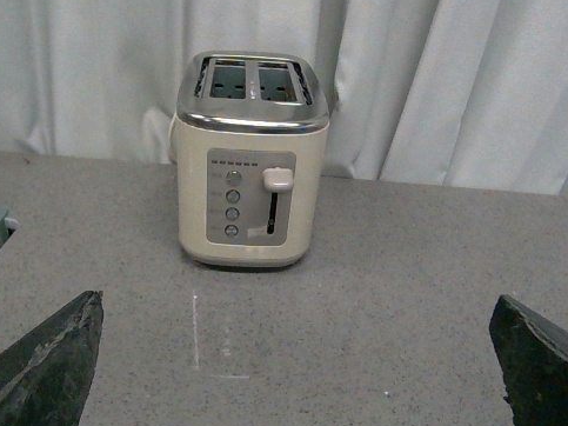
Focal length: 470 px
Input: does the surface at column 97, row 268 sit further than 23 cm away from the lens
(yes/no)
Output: yes
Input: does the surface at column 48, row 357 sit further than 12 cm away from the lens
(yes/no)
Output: no
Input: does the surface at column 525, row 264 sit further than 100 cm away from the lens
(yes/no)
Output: no
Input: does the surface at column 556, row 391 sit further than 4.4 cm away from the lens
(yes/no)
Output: yes
